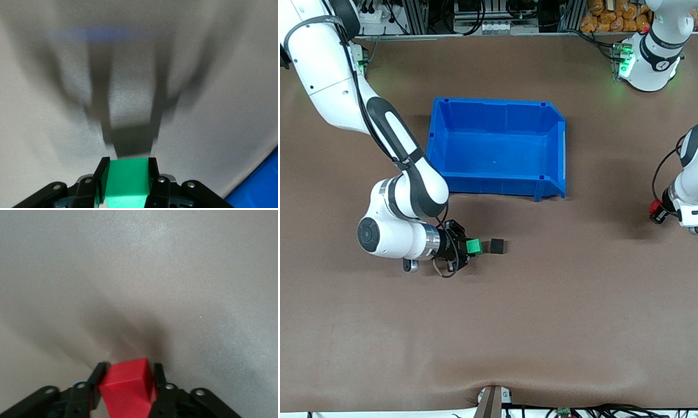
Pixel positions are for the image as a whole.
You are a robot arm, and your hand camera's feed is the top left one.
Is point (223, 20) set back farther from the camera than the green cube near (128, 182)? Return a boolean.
false
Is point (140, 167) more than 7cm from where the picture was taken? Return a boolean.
true
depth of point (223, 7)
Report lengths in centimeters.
10.1cm
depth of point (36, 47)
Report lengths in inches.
4.1in
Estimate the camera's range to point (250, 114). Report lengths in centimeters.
16.4cm
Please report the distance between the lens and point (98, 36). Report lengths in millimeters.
104mm
